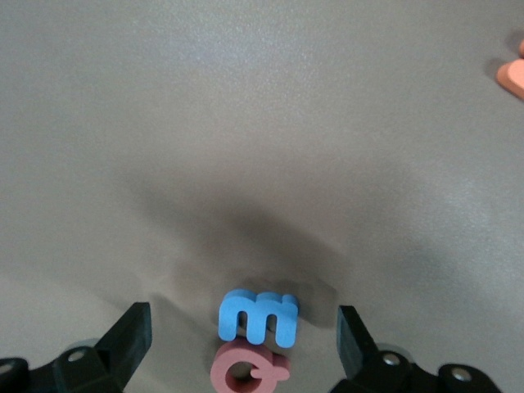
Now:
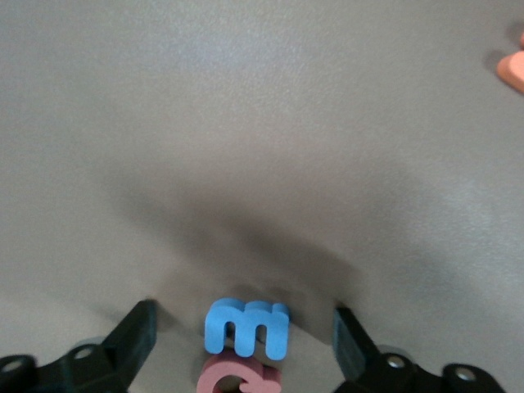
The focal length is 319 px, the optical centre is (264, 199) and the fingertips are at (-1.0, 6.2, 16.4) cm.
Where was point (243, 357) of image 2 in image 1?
[254, 344]
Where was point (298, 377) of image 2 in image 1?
[305, 365]
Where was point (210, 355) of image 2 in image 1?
[224, 342]
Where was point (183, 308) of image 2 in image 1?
[198, 298]
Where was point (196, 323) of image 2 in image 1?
[211, 313]
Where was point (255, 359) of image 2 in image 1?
[265, 347]
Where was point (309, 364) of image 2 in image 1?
[316, 353]
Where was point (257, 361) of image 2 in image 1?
[267, 349]
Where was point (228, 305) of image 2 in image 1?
[241, 296]
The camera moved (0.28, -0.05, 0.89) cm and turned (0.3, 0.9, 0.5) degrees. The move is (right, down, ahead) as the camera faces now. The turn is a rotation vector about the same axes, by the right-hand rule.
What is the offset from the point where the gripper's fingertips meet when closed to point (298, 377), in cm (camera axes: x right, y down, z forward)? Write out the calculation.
Match in image 1: (305, 365)
Lens distortion: small
Without the rotation = (305, 365) rotated by (-0.3, -0.9, -0.5) degrees = (301, 366)
Disparity in y = 366 − 377 = -11 px
Pixels from centre = 366 − 199 = 167 px
Depth = (focal length × move down − pixels from centre × move ahead) ÷ disparity = (319 × (-0.05) − 167 × 0.89) ÷ (-11) = (-15.95 − 148.63) ÷ (-11) = -164.58 ÷ (-11) = 15.0 cm
Right of the camera = (x − centre x) × depth ÷ focal length = (298 − 264) × 15.0 ÷ 319 = 1.6 cm
Down from the camera = (y − centre y) × depth ÷ focal length = (377 − 199) × 15.0 ÷ 319 = 8.4 cm
Offset = (right, down, depth) − fingertips = (1.6, 8.4, 15.0) − (-1.0, 6.2, 16.4) = (2.6, 2.2, -1.4) cm
Would the fingertips close on that exact spot? no
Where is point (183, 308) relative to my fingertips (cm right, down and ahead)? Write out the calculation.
Match in image 1: (198, 298)
Lens distortion: small
Without the rotation = (198, 298) rotated by (-0.3, -0.9, -0.5) degrees = (194, 301)
Disparity in x = 194 − 183 = 11 px
Pixels from centre = 194 − 264 = -70 px
Depth = (focal length × move right − pixels from centre × move ahead) ÷ disparity = (319 × 0.28 − (-70) × 0.89) ÷ 11 = (89.32 − (-62.3)) ÷ 11 = 151.62 ÷ 11 = 13.8 cm
Right of the camera = (x − centre x) × depth ÷ focal length = (183 − 264) × 13.8 ÷ 319 = -3.5 cm
Down from the camera = (y − centre y) × depth ÷ focal length = (308 − 199) × 13.8 ÷ 319 = 4.7 cm
Offset = (right, down, depth) − fingertips = (-3.5, 4.7, 13.8) − (-1.0, 6.2, 16.4) = (-2.5, -1.5, -2.6) cm
Would the fingertips close on that exact spot? maybe
